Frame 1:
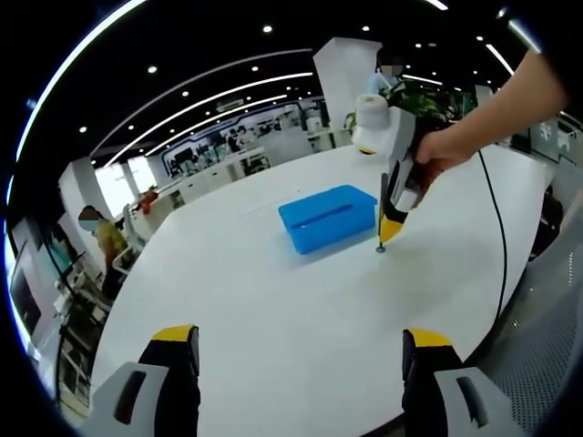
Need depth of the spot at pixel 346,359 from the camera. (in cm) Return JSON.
{"answer_cm": 17.0}
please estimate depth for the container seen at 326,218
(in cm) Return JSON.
{"answer_cm": 31.5}
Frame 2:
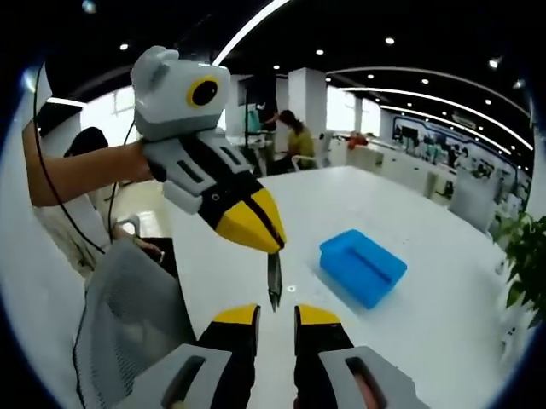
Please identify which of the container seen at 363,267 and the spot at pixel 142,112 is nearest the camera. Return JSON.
{"answer": "spot at pixel 142,112"}
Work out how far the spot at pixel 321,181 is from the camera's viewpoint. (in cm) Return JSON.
{"answer_cm": 86.0}
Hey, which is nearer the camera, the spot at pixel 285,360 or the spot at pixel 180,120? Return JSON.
{"answer": "spot at pixel 180,120"}
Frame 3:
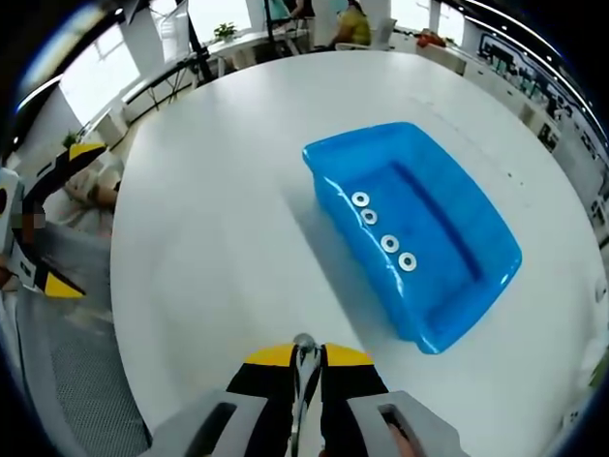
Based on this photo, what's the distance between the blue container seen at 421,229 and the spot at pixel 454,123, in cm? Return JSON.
{"answer_cm": 27.0}
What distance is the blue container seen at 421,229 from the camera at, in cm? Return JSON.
{"answer_cm": 16.4}
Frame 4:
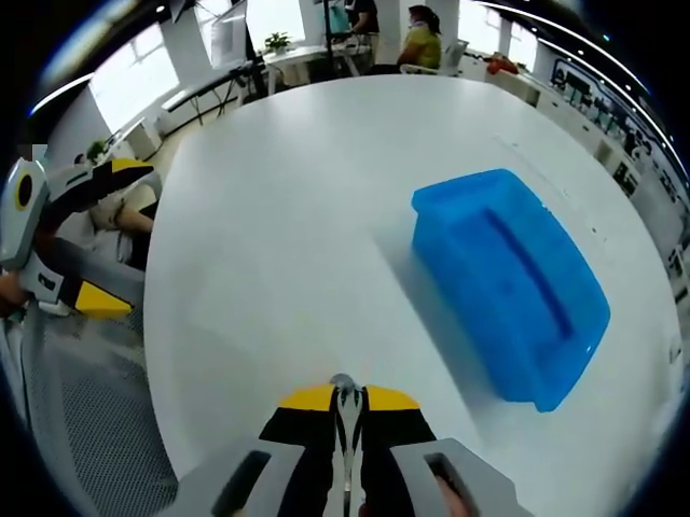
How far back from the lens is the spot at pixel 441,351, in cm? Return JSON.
{"answer_cm": 14.6}
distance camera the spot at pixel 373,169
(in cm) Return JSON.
{"answer_cm": 23.9}
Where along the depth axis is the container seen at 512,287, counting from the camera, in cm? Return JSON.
{"answer_cm": 16.0}
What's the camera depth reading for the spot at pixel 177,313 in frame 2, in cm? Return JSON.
{"answer_cm": 26.5}
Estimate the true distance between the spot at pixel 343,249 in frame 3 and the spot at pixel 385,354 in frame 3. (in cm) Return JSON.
{"answer_cm": 9.2}
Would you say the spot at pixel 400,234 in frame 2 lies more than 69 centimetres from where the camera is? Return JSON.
{"answer": false}
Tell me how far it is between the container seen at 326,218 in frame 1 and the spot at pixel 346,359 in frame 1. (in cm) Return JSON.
{"answer_cm": 21.5}
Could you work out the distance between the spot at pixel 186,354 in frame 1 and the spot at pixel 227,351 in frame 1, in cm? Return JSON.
{"answer_cm": 17.6}
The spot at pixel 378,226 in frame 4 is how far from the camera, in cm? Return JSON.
{"answer_cm": 19.9}
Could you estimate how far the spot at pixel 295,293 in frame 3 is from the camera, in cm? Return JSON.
{"answer_cm": 15.1}
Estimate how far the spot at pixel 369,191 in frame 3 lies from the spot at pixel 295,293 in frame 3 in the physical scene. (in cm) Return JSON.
{"answer_cm": 11.7}
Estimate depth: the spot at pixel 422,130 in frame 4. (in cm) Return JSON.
{"answer_cm": 28.4}
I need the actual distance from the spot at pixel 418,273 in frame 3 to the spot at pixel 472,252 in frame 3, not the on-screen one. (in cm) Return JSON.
{"answer_cm": 6.7}
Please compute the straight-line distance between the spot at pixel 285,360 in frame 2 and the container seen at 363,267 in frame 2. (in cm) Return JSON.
{"answer_cm": 26.4}
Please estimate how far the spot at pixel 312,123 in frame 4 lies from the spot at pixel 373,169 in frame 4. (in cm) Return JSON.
{"answer_cm": 17.7}
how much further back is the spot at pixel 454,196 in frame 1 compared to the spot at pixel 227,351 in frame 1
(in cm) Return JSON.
{"answer_cm": 15.6}
